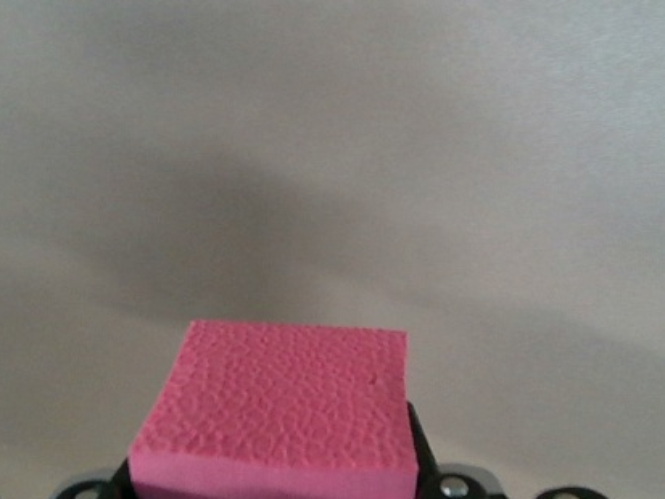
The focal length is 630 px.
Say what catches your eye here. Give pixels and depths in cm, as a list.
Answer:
- bright pink block (279, 424): 13.0 cm

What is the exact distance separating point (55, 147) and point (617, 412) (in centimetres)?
27.3

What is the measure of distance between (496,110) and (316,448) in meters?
0.163

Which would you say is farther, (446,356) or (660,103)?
(446,356)

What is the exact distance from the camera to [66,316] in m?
0.302

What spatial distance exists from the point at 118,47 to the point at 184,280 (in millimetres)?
106

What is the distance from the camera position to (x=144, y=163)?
0.270 metres

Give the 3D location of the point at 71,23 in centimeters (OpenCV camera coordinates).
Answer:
(-11.0, -9.5, 25.3)

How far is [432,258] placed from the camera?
0.264m

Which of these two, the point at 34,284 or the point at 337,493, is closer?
the point at 337,493

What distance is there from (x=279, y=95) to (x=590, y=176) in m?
0.128

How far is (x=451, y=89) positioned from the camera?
0.787ft

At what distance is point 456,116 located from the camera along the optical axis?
24.3cm

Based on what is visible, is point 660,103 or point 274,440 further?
point 660,103

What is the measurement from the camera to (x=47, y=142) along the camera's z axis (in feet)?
0.897

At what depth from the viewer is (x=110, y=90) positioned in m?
0.261

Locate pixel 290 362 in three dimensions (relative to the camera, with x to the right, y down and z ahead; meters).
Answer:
(-0.010, 0.027, 0.152)

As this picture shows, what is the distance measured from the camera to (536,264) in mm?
258
